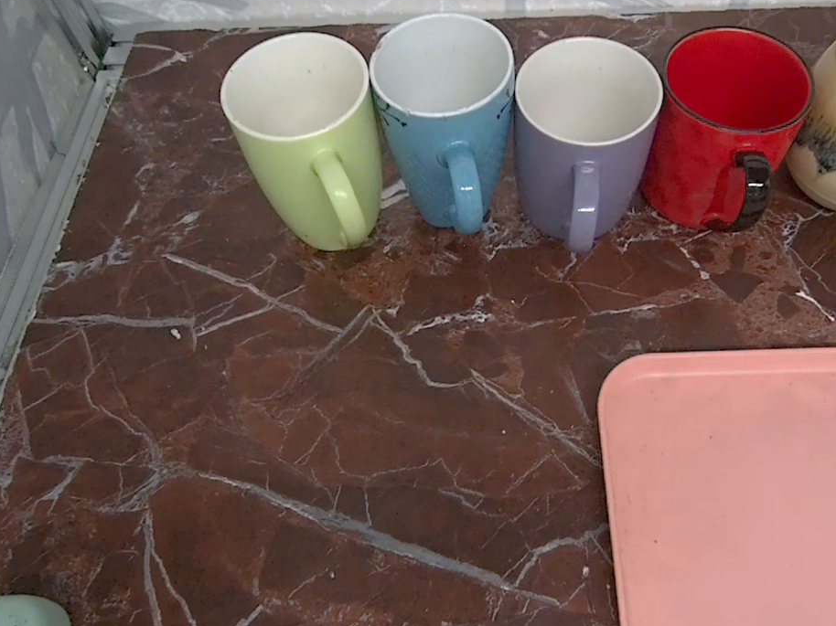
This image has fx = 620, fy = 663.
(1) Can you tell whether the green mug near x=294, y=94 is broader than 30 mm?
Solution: yes
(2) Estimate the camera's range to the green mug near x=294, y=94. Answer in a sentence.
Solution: It's roughly 379 mm from the lens.
